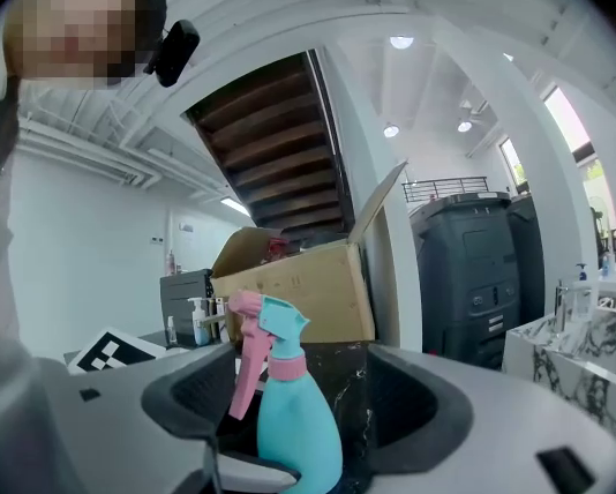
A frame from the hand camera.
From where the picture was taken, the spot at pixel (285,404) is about 10.2 centimeters away.
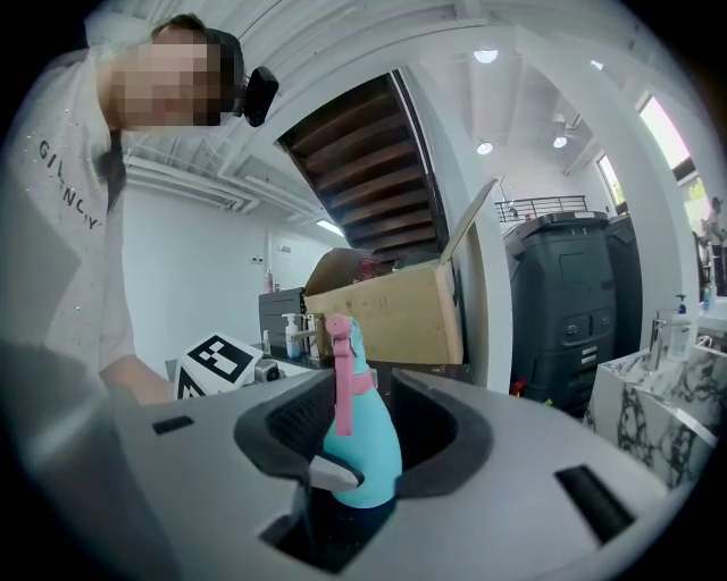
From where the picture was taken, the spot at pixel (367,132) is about 123.7 centimeters away.
